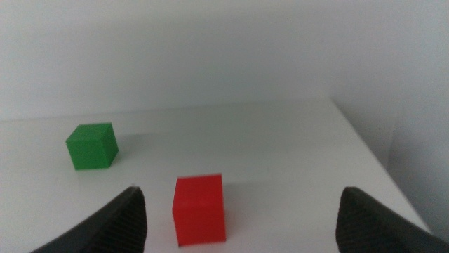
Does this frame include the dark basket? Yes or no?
no
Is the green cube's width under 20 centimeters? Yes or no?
yes
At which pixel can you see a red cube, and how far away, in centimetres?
(200, 209), 30.5 centimeters
